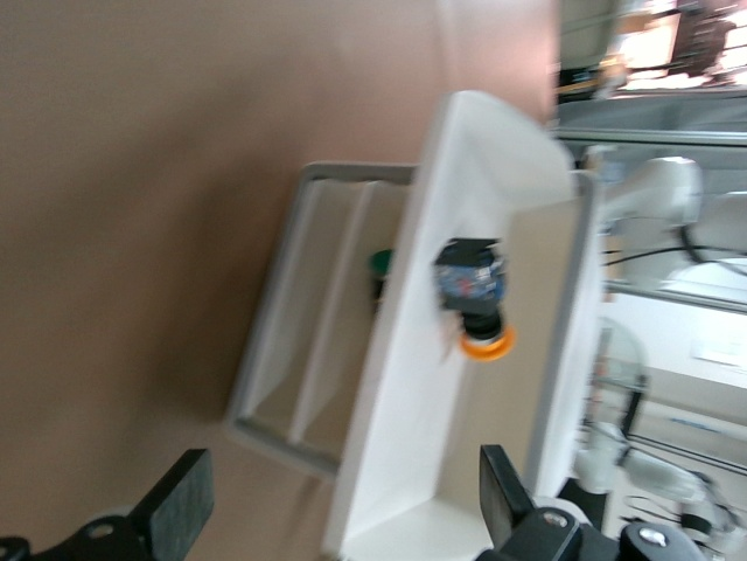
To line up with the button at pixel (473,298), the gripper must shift right.
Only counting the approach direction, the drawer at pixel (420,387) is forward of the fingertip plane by 13.2 cm.
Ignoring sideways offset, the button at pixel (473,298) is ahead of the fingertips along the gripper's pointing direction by 13.0 cm.
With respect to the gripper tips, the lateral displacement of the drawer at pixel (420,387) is 3.9 cm to the right.
